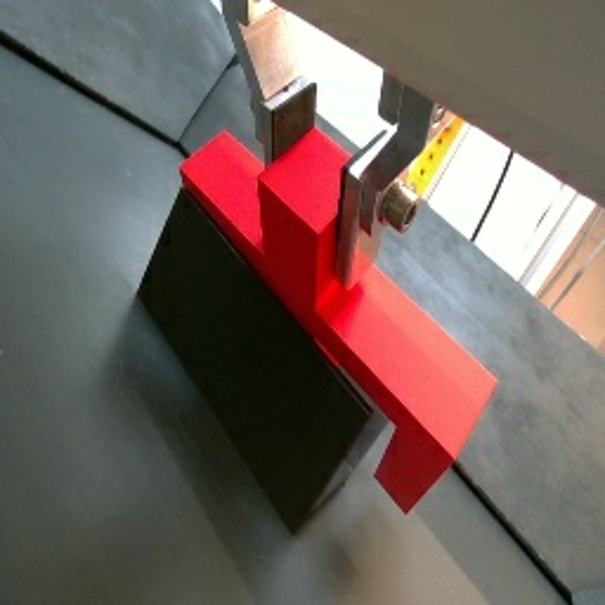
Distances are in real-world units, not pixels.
> Say how far point (365,327) is from point (100,171).
0.229 m.
> Say how far point (433,46) is from point (561,360).
0.405 m.
> Say how far point (542,270) is from point (384,263).
0.439 m.
